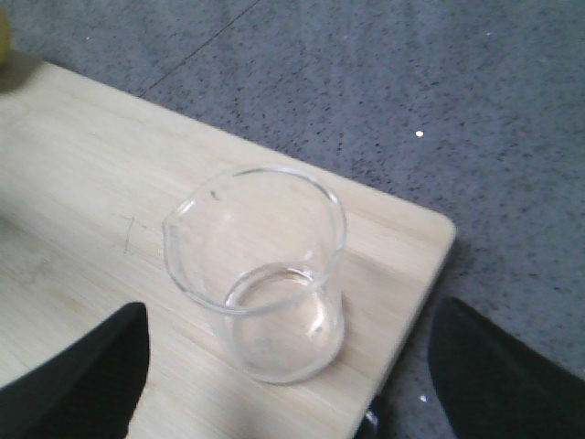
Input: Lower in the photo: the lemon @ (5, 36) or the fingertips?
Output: the fingertips
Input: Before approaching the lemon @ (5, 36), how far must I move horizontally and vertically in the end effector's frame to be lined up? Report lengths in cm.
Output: 17.6 to the left; 7.4 up
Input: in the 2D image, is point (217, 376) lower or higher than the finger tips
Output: lower
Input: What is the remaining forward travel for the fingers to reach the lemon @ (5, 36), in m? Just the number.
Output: 0.200
